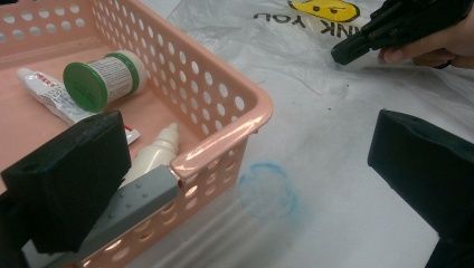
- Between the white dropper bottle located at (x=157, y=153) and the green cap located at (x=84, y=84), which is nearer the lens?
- Comparing how far the green cap located at (x=84, y=84) and the white dropper bottle located at (x=157, y=153) are from the camera, the nearer is the white dropper bottle.
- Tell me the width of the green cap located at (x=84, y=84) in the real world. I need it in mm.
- The green cap located at (x=84, y=84) is roughly 39 mm across.
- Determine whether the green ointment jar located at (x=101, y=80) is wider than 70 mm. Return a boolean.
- False
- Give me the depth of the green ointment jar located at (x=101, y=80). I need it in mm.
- The distance between the camera and the green ointment jar located at (x=101, y=80) comes out to 184 mm.
